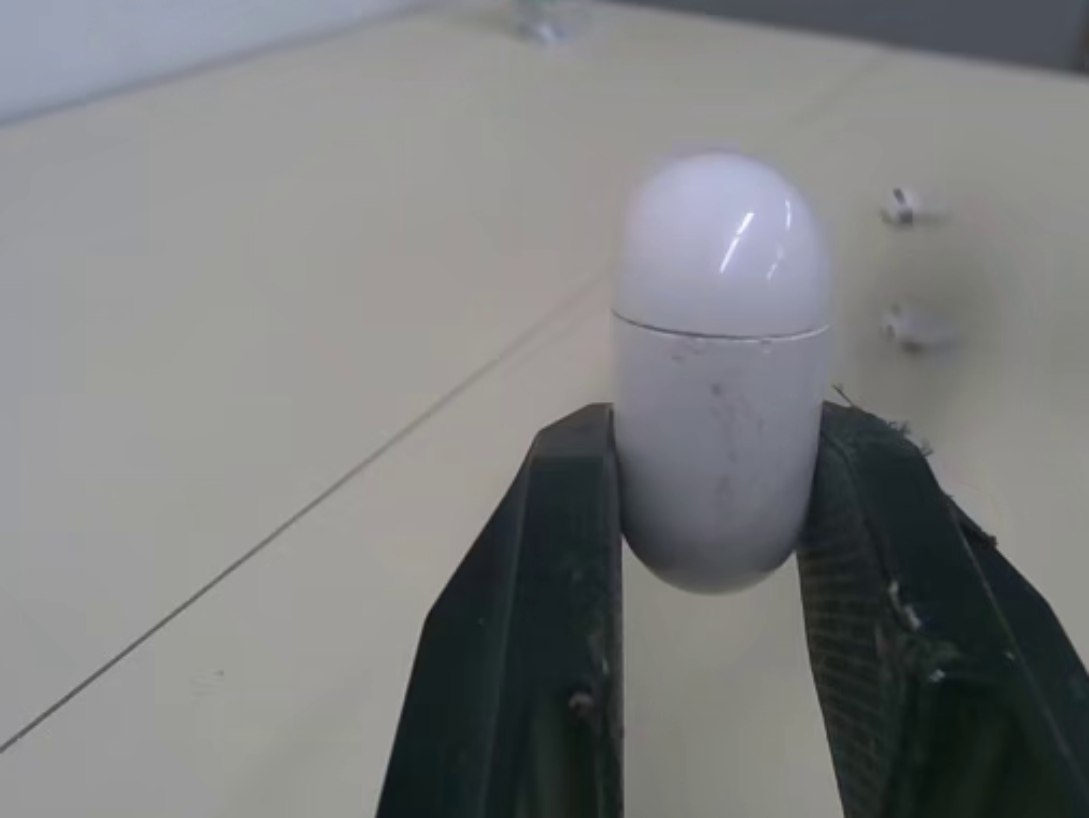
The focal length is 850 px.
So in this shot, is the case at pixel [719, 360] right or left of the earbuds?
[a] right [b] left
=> b
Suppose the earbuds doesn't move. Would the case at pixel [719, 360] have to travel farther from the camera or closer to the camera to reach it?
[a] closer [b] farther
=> b
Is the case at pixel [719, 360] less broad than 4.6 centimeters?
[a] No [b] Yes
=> b
